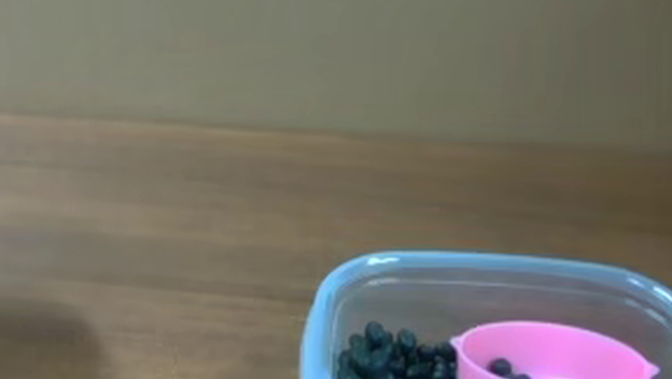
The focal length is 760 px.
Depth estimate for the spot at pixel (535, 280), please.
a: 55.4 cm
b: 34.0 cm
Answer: b: 34.0 cm
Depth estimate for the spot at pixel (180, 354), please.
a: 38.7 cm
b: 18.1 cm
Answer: a: 38.7 cm
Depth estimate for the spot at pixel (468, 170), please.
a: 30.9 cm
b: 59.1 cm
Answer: b: 59.1 cm
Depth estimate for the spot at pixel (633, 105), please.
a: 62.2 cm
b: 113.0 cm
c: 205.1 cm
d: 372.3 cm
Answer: a: 62.2 cm
